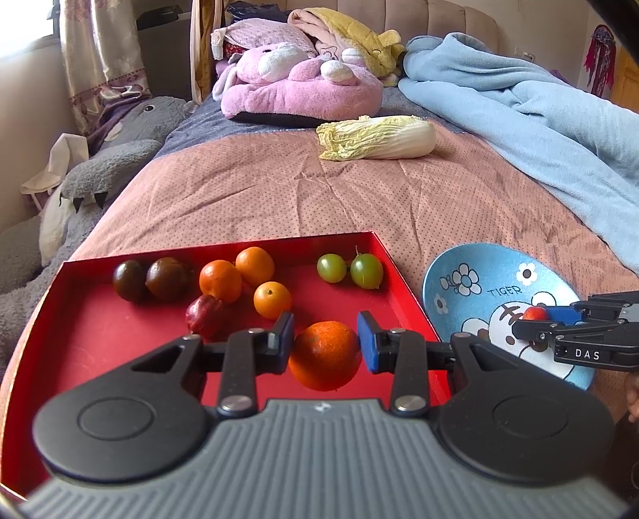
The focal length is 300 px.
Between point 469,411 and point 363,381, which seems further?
point 363,381

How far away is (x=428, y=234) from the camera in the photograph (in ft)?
1.132

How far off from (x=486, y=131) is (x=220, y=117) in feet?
2.044

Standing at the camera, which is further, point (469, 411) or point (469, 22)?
point (469, 22)

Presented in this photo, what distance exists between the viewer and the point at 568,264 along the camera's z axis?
0.958 ft

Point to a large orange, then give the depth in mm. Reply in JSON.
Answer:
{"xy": [326, 355], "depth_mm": 127}

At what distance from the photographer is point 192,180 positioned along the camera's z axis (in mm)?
392

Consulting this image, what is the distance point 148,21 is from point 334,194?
5.268 feet

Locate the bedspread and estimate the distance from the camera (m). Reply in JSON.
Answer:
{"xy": [279, 191], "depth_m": 0.390}

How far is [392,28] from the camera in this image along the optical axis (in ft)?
4.882

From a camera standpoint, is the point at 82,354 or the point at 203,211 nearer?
the point at 82,354

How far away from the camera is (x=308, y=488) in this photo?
3.7 centimetres

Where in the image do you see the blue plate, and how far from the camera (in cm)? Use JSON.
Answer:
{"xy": [459, 288], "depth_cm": 28.1}

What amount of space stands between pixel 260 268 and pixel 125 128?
3.703ft

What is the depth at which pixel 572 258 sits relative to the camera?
30.0 cm

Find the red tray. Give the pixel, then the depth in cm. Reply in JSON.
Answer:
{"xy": [100, 343], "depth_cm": 19.3}

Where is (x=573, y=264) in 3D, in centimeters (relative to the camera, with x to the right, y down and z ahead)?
(33.3, 2.4, 29.2)

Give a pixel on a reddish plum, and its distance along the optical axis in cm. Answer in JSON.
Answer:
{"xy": [205, 315], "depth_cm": 20.4}

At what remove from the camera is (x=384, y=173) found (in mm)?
444

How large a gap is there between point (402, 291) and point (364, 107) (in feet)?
1.455

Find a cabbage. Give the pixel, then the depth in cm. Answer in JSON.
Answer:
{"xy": [378, 137], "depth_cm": 46.3}

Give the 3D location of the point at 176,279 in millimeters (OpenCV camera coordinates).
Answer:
(-127, 29, 232)

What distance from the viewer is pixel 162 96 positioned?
1118mm
